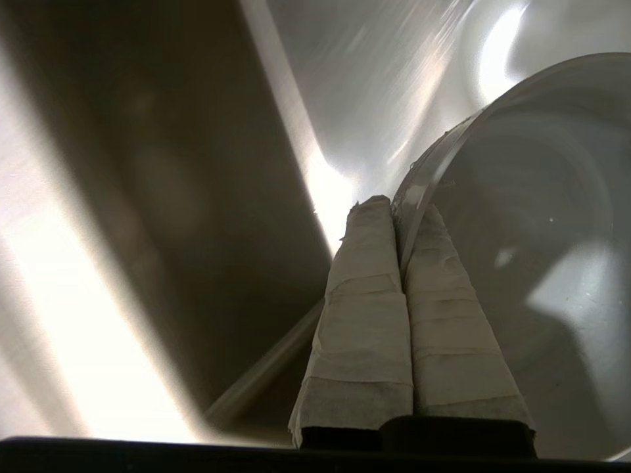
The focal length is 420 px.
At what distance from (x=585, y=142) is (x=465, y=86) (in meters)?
0.184

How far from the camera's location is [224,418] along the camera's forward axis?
0.332m

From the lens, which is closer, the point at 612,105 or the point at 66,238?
the point at 612,105

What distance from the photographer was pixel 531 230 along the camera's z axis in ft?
0.548

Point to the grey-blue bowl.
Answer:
[588, 263]

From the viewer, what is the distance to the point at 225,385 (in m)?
0.348

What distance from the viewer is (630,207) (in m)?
0.152

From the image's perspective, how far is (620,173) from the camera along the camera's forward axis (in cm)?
15.0

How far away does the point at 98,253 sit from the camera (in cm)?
30.2

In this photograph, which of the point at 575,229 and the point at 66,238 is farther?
the point at 66,238

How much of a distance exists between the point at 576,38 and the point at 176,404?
38.5 centimetres

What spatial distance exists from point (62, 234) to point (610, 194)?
0.309m

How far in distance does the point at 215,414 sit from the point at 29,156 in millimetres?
223

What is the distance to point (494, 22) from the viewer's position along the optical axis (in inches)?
11.44

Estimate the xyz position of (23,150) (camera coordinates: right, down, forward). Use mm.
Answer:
(-181, -53, 277)

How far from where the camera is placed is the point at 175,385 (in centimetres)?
31.8

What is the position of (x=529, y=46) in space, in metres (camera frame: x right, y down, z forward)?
(0.153, -0.136, 0.288)

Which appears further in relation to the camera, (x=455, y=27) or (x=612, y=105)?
(x=455, y=27)
